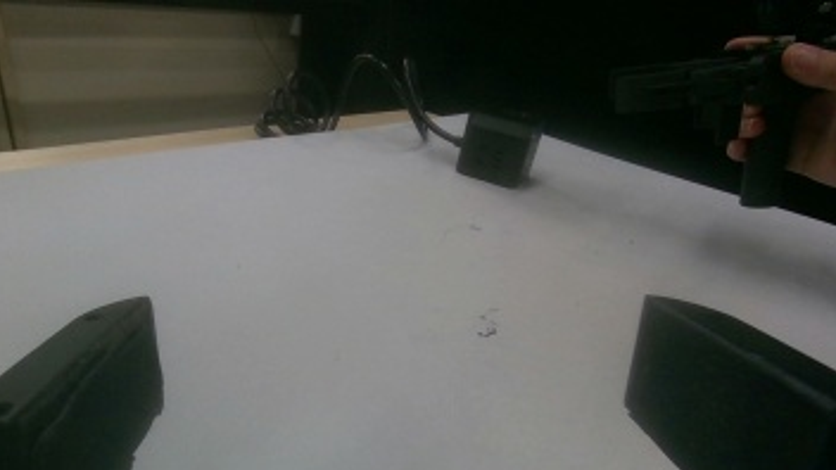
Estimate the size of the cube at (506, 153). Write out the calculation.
Actual span ~ 6.4 cm
Endpoints: (462, 140), (533, 161)
Span in pixels = sqrt((533 - 462)**2 + (161 - 140)**2) = 74 px
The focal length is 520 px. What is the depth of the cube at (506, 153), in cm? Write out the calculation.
Depth = focal length * actual span / span in pixels = 520 * 6.4 / 74 = 45.0 cm
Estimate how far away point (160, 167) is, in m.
0.396
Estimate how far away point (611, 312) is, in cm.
30.1
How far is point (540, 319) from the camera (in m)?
0.285
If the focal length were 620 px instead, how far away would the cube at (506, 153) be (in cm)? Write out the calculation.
Depth = focal length * actual span / span in pixels = 620 * 6.4 / 74 = 53.6 cm
